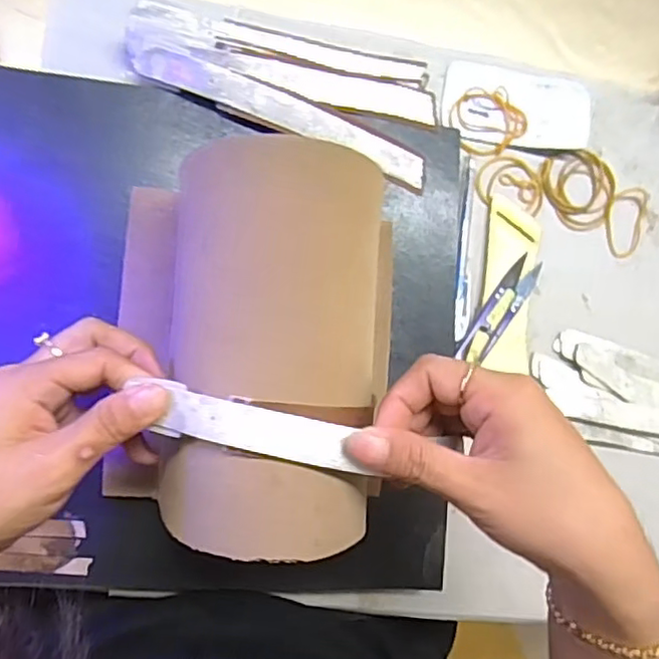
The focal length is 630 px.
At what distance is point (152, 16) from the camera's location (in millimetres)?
399

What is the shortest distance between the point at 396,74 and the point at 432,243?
0.12 meters

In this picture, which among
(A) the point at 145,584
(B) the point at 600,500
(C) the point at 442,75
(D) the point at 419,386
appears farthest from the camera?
(C) the point at 442,75

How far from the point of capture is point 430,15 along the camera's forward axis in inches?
17.82

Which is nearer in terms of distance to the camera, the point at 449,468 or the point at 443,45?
the point at 449,468

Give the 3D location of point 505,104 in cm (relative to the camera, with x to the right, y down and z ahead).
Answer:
(12.2, -15.6, 44.8)

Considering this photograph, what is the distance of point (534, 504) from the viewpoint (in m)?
0.24

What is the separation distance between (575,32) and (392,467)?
1.231 ft

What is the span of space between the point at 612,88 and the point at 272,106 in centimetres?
25.8

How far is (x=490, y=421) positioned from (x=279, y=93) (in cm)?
24.7

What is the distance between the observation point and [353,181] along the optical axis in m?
0.30

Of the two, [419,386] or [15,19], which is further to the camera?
[15,19]

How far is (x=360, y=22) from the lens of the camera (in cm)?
44.4

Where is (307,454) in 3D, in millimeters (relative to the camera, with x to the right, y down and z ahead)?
(-9, 53, 264)

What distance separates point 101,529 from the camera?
1.222 ft

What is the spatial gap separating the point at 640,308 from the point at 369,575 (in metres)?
0.28

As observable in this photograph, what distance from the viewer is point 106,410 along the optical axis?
26.9cm

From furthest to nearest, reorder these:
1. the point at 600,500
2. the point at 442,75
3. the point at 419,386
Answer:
the point at 442,75, the point at 419,386, the point at 600,500

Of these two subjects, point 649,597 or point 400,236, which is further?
point 400,236

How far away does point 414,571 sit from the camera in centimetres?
40.0

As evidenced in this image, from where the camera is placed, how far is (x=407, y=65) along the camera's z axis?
17.34 inches

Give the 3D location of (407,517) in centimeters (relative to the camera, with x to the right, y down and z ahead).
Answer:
(5.0, 12.2, 40.1)

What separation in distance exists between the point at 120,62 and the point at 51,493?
277 millimetres
